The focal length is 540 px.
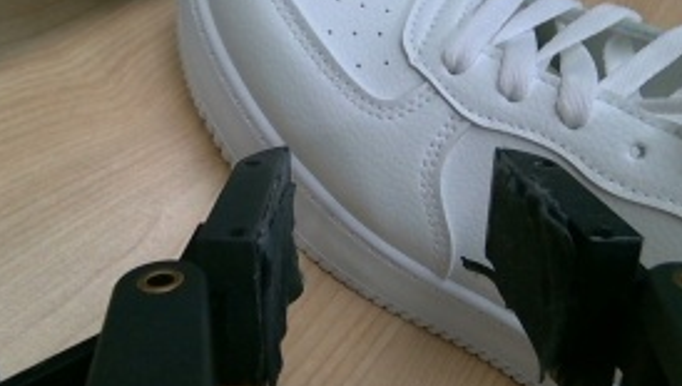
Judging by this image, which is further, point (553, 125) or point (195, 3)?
point (195, 3)

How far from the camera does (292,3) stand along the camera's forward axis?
151 mm

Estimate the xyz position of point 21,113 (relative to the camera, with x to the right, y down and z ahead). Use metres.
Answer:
(-0.096, -0.024, 0.161)

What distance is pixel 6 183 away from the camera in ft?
0.497

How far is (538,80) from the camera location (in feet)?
0.459

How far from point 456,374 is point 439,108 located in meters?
0.091

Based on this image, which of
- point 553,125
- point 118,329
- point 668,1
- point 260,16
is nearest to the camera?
point 118,329

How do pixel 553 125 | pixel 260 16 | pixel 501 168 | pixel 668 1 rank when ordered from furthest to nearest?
pixel 668 1
pixel 260 16
pixel 553 125
pixel 501 168

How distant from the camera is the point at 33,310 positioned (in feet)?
0.463

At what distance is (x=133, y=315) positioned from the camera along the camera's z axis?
0.064 metres

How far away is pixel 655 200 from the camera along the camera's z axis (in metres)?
0.116

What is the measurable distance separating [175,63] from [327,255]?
0.283 ft

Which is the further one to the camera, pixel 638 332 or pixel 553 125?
pixel 553 125

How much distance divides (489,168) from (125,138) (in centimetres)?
11.1

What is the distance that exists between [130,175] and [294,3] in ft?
0.236

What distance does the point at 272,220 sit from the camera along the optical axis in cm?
8.4

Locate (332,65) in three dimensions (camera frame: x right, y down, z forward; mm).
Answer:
(-2, -35, 148)

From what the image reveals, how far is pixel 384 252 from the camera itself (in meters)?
0.156

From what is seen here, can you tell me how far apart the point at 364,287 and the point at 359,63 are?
0.230 feet

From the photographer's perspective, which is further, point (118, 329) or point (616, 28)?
point (616, 28)

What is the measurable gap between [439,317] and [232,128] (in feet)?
0.281

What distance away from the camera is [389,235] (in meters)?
0.152

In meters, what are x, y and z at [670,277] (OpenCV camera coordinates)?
(0.042, 0.011, 0.069)
